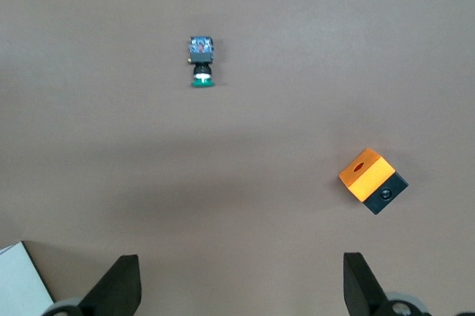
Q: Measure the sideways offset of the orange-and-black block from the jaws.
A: 18.3 cm to the right.
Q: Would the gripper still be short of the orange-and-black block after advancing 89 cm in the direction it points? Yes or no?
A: No.
